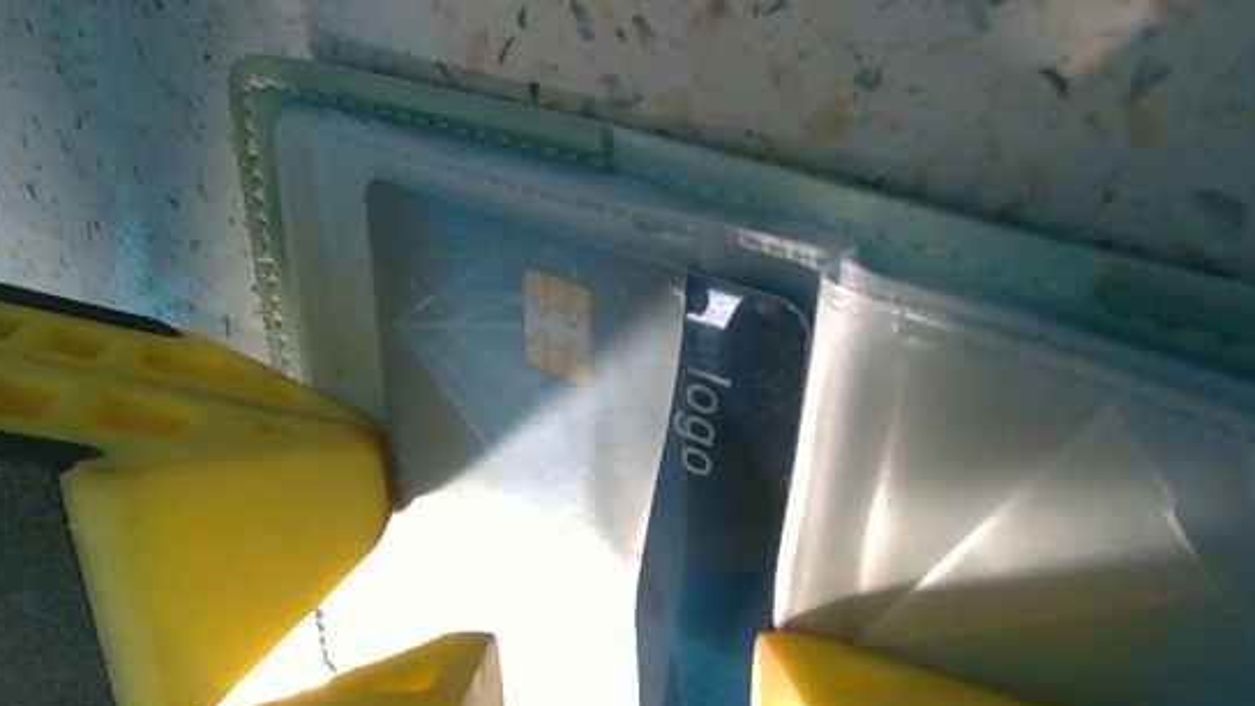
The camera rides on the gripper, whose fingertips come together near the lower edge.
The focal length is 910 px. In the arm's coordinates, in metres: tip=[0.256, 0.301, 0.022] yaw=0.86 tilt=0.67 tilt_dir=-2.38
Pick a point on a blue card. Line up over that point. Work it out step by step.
Blue card: at (718, 517)
Where the gripper would land: (670, 639)
Error right in the picture ≈ 0.006 m
Error up in the picture ≈ 0.018 m
Picture right, in the arm's axes = (cos(yaw), sin(yaw)) = (cos(0.86), sin(0.86)) = (0.652, 0.758)
Picture up, in the arm's axes = (-sin(yaw), cos(yaw)) = (-0.758, 0.652)
Move = error right × picture right + error up × picture up = 0.006 × (0.652, 0.758) + 0.018 × (-0.758, 0.652) = (-0.010, 0.016) m
Goal = tip + move = (0.256, 0.301) + (-0.010, 0.016) = (0.246, 0.317) m
Distance to move = √((-0.010)² + 0.016²) = 0.019 m
Lined up before the move (within 0.02 m)? 0.019 < 0.02, so yes
